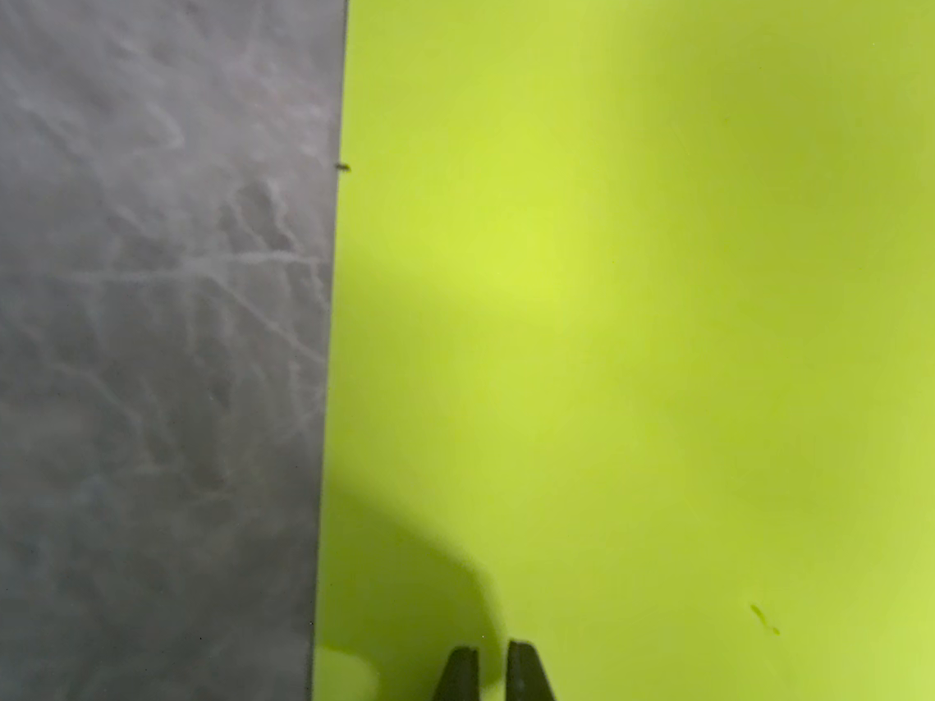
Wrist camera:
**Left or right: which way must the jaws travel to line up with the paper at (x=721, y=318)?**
right

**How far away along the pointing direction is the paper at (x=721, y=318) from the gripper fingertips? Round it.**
approx. 3 centimeters

